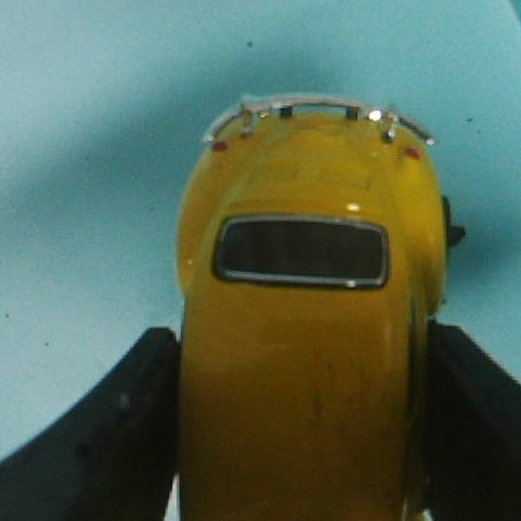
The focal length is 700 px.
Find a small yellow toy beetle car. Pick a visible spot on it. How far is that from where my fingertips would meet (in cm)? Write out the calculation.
Where the fingertips would meet: pixel (298, 414), depth ~ 11.6 cm
Small yellow toy beetle car: pixel (315, 242), depth ~ 10.3 cm
Forward = object depth - fingertip depth = 10.3 - 11.6 = -1.3 cm
Right of the fingertips ~ 0.2 cm
Down from the fingertips ~ -2.9 cm
Distance = sqrt(forward**2 + right**2 + down**2) = sqrt((-1.3)**2 + 0.2**2 + (-2.9)**2) = 3.2 cm
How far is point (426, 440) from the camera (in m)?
0.109
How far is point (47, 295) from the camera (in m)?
0.185
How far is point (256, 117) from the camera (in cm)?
13.1
